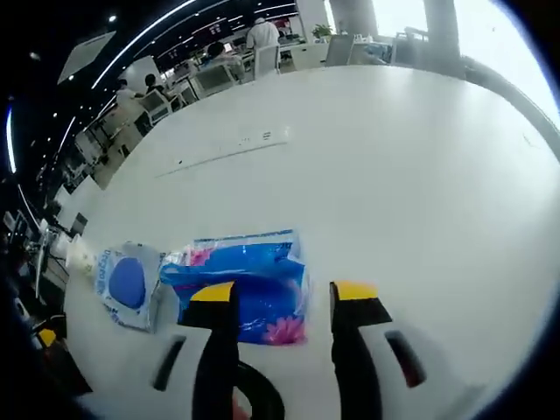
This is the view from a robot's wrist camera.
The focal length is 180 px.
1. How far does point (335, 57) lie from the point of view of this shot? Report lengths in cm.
Approximately 84.3cm.
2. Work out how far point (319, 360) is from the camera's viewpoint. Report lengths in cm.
Looks like 10.6cm.
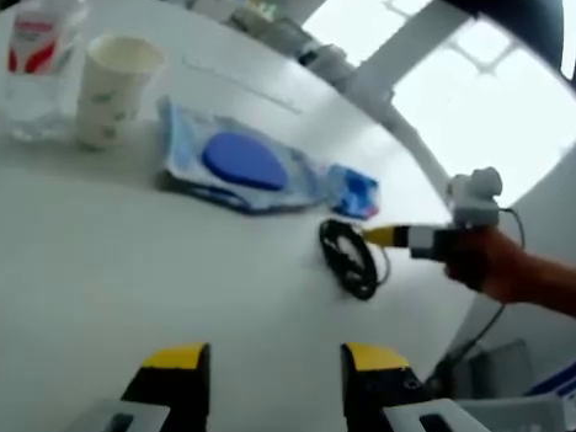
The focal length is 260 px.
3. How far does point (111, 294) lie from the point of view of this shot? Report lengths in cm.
Approximately 12.4cm.
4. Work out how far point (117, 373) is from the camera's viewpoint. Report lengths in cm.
Looks like 9.9cm.
